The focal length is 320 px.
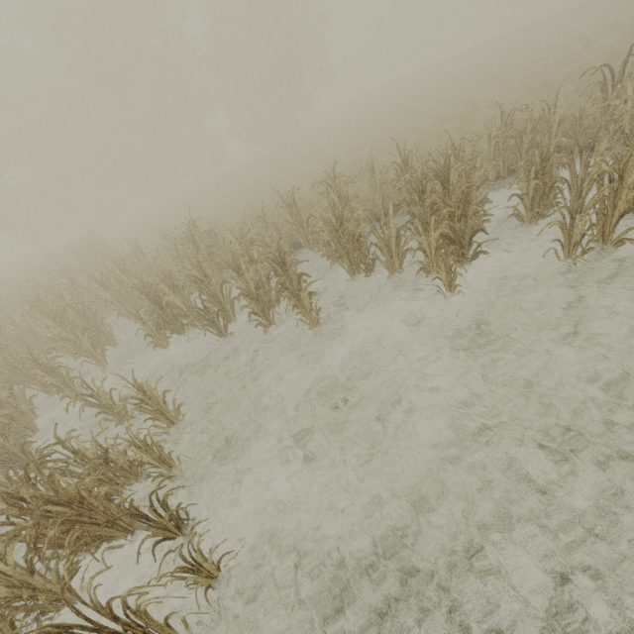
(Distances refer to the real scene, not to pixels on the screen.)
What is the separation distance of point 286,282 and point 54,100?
33985mm

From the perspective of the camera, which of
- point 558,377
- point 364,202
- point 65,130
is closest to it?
point 558,377

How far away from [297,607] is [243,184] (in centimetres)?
2215

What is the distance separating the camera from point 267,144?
29125mm

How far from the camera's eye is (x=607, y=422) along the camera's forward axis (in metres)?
3.55

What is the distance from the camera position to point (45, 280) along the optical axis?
1579 cm

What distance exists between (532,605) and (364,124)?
89.6ft

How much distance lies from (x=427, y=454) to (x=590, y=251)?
13.5 ft

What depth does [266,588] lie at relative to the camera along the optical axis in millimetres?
3512

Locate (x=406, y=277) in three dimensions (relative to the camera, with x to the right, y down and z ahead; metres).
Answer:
(1.92, -0.84, 6.79)

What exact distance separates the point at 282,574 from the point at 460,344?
392 cm

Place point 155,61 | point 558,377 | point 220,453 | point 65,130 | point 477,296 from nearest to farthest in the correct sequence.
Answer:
point 558,377 → point 220,453 → point 477,296 → point 155,61 → point 65,130

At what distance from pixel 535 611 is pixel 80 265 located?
17.0 metres

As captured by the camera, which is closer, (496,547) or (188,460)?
(496,547)

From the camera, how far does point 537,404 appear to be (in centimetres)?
397

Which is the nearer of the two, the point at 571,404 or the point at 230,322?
the point at 571,404

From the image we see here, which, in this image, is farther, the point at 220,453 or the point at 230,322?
the point at 230,322

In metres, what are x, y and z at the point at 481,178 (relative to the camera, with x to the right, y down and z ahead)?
(3.78, -3.17, 7.27)

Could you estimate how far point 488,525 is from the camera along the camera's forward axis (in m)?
3.23

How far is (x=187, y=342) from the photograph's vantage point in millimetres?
7961

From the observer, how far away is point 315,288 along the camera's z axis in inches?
304
